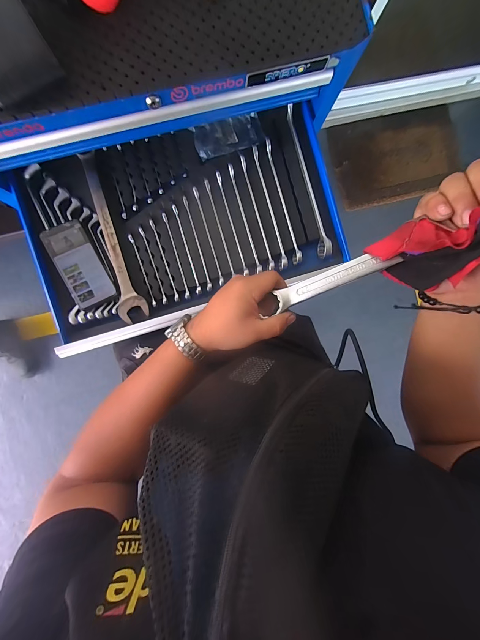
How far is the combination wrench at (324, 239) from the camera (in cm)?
53.3
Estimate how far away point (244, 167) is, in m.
0.518
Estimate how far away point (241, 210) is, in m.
0.514
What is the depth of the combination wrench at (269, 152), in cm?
52.5
